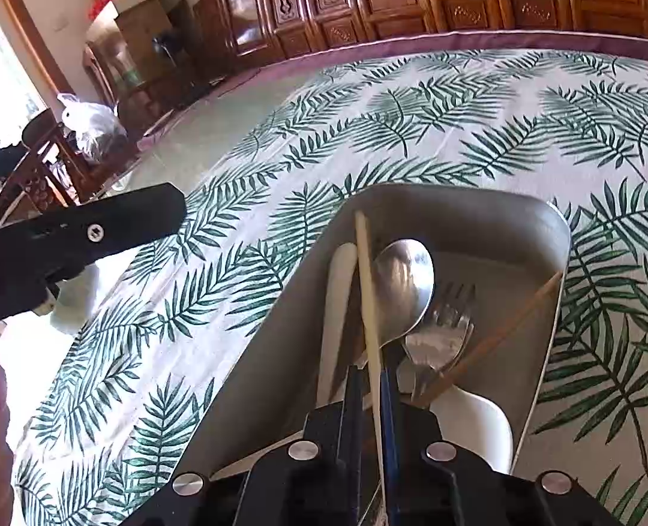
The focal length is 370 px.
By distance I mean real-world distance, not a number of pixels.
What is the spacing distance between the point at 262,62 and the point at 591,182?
1592mm

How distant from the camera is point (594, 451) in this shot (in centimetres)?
11.3

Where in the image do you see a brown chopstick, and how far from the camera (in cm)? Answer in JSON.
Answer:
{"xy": [498, 336], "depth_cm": 16.4}

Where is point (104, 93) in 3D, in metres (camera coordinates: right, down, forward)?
(-1.159, -0.886, 1.526)

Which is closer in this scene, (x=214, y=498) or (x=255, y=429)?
(x=214, y=498)

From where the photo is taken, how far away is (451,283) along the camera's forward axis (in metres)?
0.20

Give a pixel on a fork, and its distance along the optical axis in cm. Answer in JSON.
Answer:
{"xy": [441, 327], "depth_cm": 16.0}

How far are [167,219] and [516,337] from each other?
0.548 feet

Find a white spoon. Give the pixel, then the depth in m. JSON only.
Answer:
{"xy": [477, 420], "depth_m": 0.124}

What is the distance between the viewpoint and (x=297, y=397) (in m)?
0.18

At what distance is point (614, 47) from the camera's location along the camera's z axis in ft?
1.90

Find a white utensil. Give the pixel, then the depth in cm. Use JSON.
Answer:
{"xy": [339, 303], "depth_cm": 18.4}

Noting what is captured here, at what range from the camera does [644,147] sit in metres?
0.21

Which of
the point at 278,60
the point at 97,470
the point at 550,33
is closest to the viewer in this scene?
the point at 97,470

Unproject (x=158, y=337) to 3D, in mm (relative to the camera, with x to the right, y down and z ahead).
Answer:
(-139, 60, 282)

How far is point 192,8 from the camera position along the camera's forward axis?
4.875 feet

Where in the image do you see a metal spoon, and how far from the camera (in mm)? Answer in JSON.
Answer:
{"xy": [405, 285], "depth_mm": 169}

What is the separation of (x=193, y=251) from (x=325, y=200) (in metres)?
0.14

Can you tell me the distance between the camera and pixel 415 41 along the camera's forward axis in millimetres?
944

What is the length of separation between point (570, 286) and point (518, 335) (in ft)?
0.15

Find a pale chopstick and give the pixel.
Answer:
[369,279]

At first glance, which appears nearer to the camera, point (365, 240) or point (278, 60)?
point (365, 240)

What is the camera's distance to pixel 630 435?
10.8 cm
